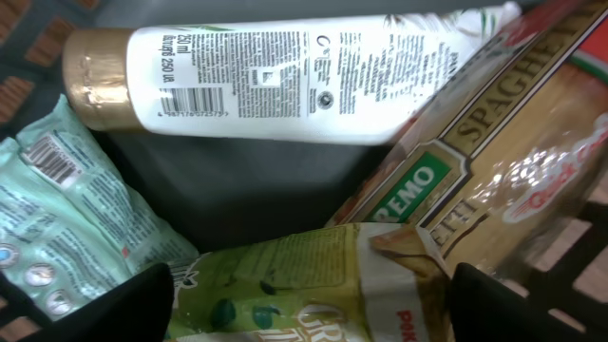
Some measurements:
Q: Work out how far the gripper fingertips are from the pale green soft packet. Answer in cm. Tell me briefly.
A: Looks like 12.3 cm.
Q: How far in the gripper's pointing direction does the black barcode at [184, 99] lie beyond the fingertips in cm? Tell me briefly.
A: Approximately 6.2 cm.
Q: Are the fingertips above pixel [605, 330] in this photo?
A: Yes.
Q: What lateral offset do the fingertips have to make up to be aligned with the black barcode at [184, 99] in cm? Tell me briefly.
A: 5.1 cm to the left or so.
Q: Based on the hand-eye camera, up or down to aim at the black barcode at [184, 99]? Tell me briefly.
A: Shift up, then it points at the black barcode at [184, 99].
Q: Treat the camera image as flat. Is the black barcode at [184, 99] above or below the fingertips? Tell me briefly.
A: In the camera image, the black barcode at [184, 99] is above the fingertips.
